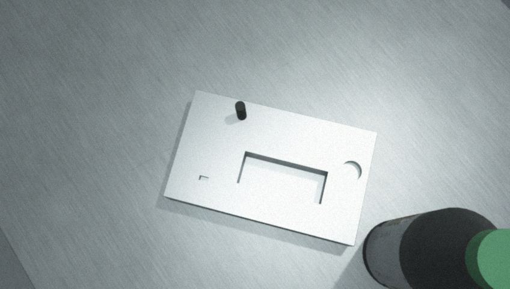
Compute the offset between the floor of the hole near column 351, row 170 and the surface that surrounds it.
0.4 inches.
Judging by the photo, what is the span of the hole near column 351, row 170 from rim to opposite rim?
0.7 inches.
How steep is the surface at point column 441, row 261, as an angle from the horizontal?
66°.
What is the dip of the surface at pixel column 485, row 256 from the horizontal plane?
0°.
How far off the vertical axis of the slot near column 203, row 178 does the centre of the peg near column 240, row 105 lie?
2.5 inches.
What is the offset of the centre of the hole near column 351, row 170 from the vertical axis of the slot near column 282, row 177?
2.3 inches.
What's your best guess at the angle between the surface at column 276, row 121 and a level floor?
0°.
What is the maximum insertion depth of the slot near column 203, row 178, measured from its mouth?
0.3 inches.
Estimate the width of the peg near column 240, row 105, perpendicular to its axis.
0.3 inches.
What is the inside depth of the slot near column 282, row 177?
1.0 inches.
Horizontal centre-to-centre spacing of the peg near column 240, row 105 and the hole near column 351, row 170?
4.1 inches.
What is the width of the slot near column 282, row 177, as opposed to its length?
1.1 inches.
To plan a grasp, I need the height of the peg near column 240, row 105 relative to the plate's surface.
1.1 inches.
